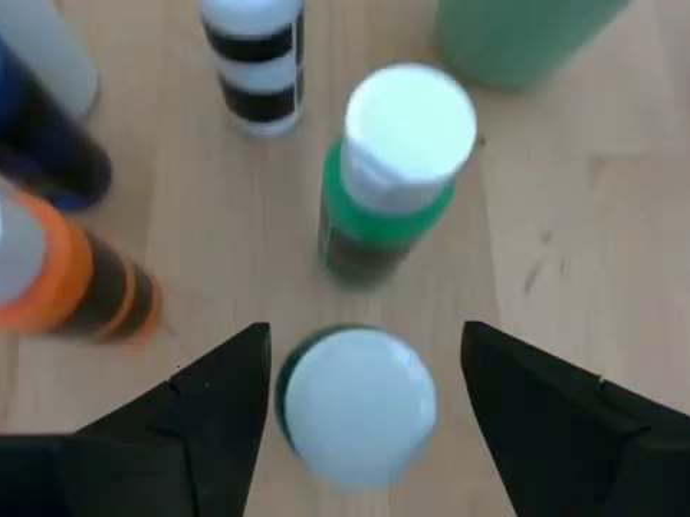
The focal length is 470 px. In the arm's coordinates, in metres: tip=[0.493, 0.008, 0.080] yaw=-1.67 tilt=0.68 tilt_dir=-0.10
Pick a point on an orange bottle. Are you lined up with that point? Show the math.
Orange bottle: at (16, 259)
Where the gripper would land if lowered vertically: (364, 342)
Offset right in the picture ≈ -0.074 m
Offset up in the picture ≈ 0.015 m
Picture right, in the arm's axes = (cos(yaw), sin(yaw)) = (cos(-1.67), sin(-1.67)) = (-0.099, -0.995)
Picture up, in the arm's axes = (-sin(yaw), cos(yaw)) = (0.995, -0.099)
Move = offset right × picture right + offset up × picture up = -0.074 × (-0.099, -0.995) + 0.015 × (0.995, -0.099) = (0.022, 0.072) m
New position = tip + move = (0.493, 0.008) + (0.022, 0.072) = (0.515, 0.080) m
Distance to move = √(0.022² + 0.072²) = 0.075 m
Lined up (within 0.02 m)? 0.075 ≥ 0.02, so no
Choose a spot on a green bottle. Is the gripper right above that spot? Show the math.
Green bottle: at (383, 171)
Where the gripper would land if lowered vertically: (364, 342)
Offset right in the picture ≈ 0.002 m
Offset up in the picture ≈ 0.029 m
Picture right, in the arm's axes = (cos(yaw), sin(yaw)) = (cos(-1.67), sin(-1.67)) = (-0.099, -0.995)
Picture up, in the arm's axes = (-sin(yaw), cos(yaw)) = (0.995, -0.099)
Move = offset right × picture right + offset up × picture up = 0.002 × (-0.099, -0.995) + 0.029 × (0.995, -0.099) = (0.029, -0.005) m
New position = tip + move = (0.493, 0.008) + (0.029, -0.005) = (0.522, 0.003) m
Distance to move = √(0.029² + (-0.005)²) = 0.029 m
Lined up (within 0.02 m)? 0.029 ≥ 0.02, so no
